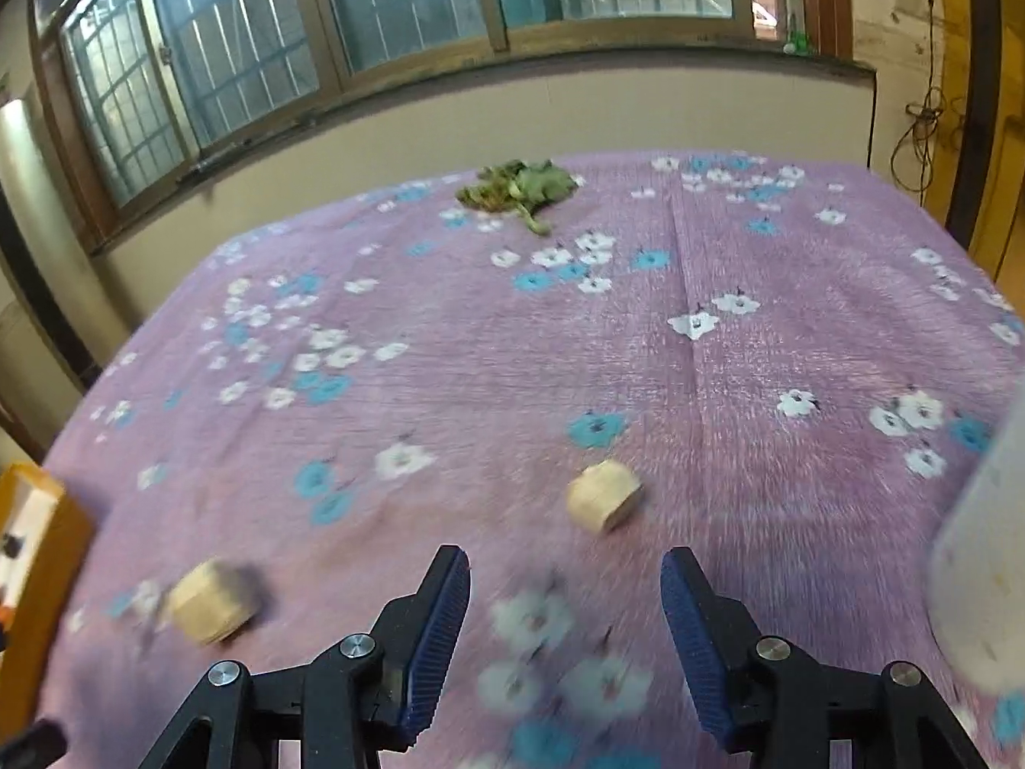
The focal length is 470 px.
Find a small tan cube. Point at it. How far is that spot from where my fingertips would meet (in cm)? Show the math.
Where the fingertips would meet: pixel (563, 564), depth ≈ 12.9 cm
Small tan cube: pixel (607, 492), depth ≈ 15.6 cm
Forward = object depth - fingertip depth = 15.6 - 12.9 = 2.7 cm
Right of the fingertips ≈ 1.5 cm
Down from the fingertips ≈ -1.7 cm
Distance = √(forward² + right² + down²) = √(2.7² + 1.5² + (-1.7)²) = 3.5 cm
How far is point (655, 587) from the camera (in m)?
0.15
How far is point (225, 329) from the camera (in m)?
0.34
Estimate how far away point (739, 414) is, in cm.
19.5
